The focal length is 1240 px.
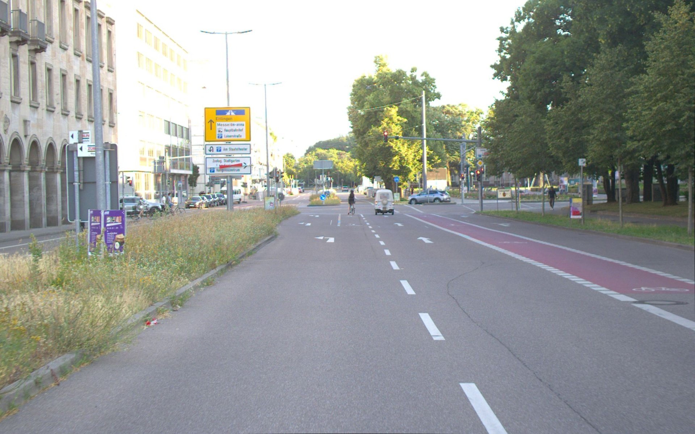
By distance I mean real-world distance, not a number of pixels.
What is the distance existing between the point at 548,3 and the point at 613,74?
100ft

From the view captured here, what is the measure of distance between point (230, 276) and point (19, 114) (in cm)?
3998

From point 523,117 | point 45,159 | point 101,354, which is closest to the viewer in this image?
point 101,354

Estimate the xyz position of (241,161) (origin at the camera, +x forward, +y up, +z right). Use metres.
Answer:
(53.32, 2.20, -4.45)

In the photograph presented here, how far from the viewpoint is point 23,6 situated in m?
61.9

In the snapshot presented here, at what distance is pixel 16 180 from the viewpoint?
59.3m

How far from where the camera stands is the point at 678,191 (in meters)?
69.7

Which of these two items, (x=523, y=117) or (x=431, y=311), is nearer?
(x=431, y=311)

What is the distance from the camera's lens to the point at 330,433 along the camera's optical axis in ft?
26.7

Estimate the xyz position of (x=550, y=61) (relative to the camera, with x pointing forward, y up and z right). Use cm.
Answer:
(6797, 822, 1125)

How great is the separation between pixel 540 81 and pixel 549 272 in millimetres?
46735

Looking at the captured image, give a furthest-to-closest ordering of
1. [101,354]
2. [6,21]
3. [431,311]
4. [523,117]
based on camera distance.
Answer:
[523,117], [6,21], [431,311], [101,354]

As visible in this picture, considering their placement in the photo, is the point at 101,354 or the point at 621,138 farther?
the point at 621,138

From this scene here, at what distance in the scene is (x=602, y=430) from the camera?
8315mm

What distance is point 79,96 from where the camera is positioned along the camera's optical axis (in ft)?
240

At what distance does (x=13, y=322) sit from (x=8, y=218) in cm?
5174

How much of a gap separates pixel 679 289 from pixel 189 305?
847 cm

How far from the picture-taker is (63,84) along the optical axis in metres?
69.3

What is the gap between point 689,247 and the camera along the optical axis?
3502 centimetres

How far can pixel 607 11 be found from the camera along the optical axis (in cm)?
5574

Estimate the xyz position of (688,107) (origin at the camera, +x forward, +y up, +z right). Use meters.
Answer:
(38.09, 3.20, 10.54)

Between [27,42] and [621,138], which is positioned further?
[27,42]

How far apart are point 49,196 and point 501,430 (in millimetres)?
60847
